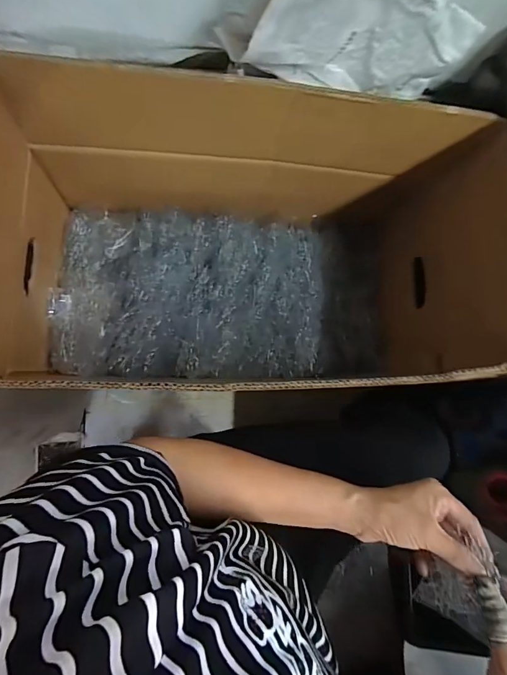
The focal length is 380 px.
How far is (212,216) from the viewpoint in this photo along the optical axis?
71.6 cm

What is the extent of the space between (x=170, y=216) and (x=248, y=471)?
0.514m

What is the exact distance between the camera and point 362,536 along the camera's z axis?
0.374 meters

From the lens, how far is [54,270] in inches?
25.21

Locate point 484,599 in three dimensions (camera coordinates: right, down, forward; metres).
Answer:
(0.197, 0.222, 0.340)

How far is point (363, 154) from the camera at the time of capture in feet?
1.718

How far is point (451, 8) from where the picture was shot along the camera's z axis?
401mm

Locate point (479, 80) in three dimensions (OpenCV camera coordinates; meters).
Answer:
(0.308, -0.350, 0.509)

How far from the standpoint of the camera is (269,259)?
733mm

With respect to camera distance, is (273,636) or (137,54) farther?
(137,54)

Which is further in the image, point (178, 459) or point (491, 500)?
point (491, 500)

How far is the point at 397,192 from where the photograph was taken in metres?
0.667

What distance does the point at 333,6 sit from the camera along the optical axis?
0.371 m

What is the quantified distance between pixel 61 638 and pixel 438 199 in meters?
0.663

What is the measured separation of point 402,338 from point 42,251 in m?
0.601

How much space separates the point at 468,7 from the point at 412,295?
1.254 feet

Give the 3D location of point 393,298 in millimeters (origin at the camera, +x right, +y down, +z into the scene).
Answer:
(252, -72, 692)

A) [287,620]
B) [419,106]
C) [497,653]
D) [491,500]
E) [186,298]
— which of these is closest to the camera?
[287,620]

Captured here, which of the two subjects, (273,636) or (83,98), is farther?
(83,98)

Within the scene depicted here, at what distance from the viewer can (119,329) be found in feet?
2.098

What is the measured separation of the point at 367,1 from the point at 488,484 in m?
0.964

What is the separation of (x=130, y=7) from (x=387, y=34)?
0.292m

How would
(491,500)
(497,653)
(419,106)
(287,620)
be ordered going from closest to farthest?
1. (287,620)
2. (497,653)
3. (419,106)
4. (491,500)
